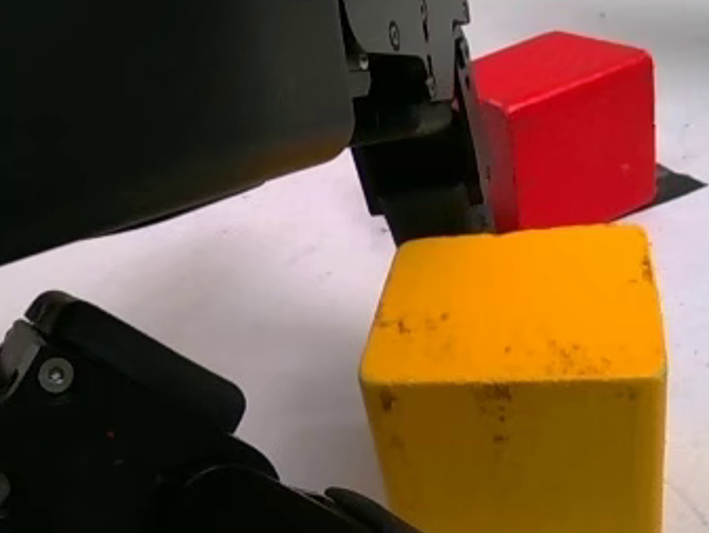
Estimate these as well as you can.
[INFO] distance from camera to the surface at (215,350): 23.4 centimeters
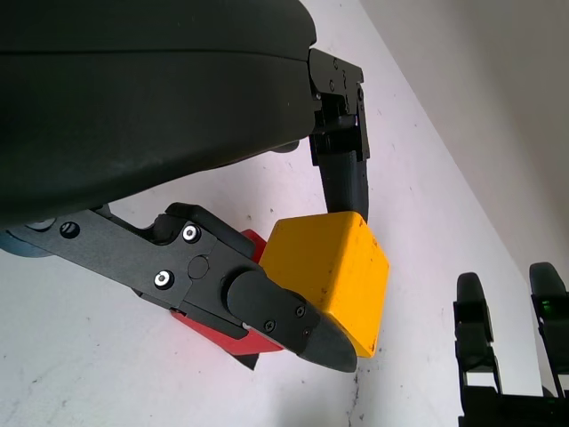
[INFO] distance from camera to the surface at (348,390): 27.4 centimeters
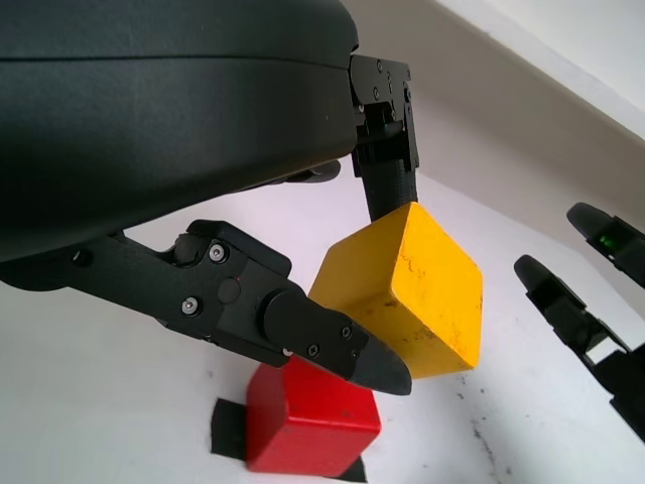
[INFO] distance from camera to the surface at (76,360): 17.4 centimeters
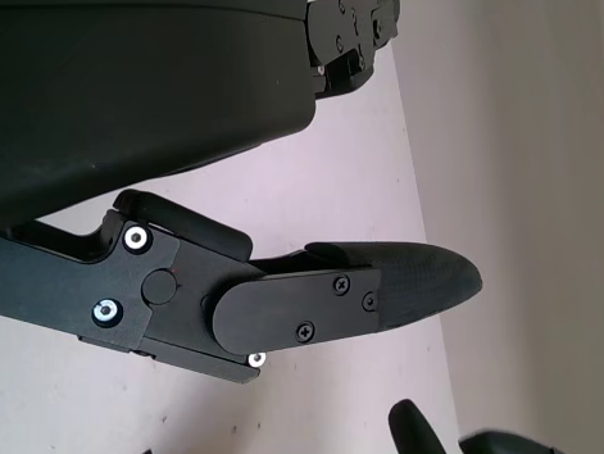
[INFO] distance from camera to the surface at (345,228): 39.4 centimeters
